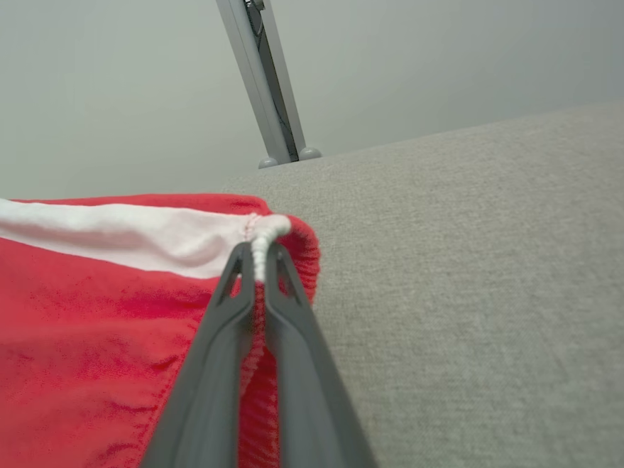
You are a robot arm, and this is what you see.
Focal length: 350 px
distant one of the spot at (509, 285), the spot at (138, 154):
The spot at (138, 154).
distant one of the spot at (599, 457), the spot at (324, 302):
The spot at (324, 302).
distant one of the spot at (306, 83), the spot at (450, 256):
The spot at (306, 83).
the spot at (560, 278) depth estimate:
15.8cm.
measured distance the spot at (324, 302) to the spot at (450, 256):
6.6cm.
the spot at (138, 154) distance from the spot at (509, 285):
64.4cm.
